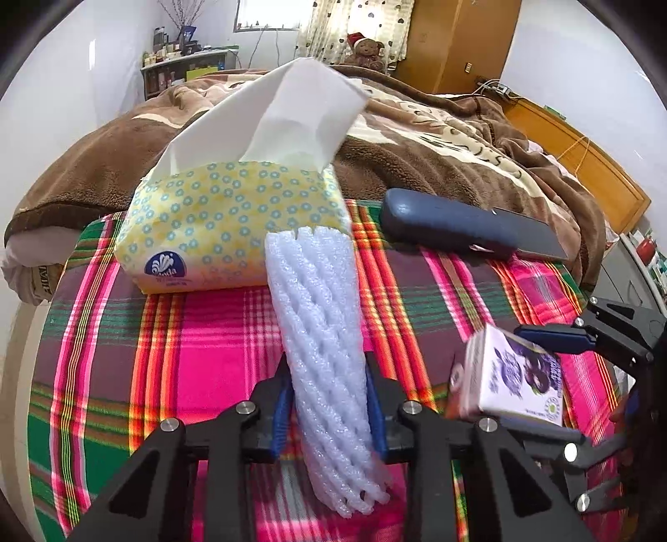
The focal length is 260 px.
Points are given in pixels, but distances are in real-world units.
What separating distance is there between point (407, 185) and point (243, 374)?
32.3 centimetres

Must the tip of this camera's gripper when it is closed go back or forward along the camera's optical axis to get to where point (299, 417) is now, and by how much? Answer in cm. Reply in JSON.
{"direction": "back", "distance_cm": 4.1}

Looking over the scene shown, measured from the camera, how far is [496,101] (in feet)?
3.68

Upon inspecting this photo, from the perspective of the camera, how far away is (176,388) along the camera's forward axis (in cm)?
10.9

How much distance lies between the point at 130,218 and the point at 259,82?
0.316ft

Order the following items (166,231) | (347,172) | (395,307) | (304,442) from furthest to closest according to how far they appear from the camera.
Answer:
(347,172) > (395,307) > (166,231) > (304,442)

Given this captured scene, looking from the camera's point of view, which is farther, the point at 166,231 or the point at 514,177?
the point at 514,177

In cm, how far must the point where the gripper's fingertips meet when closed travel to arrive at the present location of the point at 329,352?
4.1

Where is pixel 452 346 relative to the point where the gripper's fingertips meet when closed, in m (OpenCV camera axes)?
(0.078, 0.000, 0.020)

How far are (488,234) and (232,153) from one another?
21.3cm

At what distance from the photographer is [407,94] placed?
987 mm

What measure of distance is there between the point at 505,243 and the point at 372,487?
232 mm

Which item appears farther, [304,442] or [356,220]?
[356,220]

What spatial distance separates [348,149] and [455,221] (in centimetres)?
21.6

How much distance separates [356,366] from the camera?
0.09 m

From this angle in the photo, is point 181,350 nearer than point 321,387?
No

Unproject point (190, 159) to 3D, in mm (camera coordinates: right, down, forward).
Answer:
(-74, -70, 107)

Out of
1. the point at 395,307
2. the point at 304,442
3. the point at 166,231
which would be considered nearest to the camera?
the point at 304,442

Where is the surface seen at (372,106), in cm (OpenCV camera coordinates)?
(13.9, -61.5, 67.7)

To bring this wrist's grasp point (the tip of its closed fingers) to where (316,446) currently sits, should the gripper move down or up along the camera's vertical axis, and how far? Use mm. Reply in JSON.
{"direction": "down", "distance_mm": 23}

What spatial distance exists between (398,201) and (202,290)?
0.520 ft

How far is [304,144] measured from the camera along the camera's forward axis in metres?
0.12

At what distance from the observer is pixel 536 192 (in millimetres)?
487

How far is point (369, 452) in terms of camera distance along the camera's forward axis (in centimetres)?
8.1

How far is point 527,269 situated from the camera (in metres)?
0.21

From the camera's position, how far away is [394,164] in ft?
1.07

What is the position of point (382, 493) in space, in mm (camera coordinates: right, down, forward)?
(20, 80, 77)
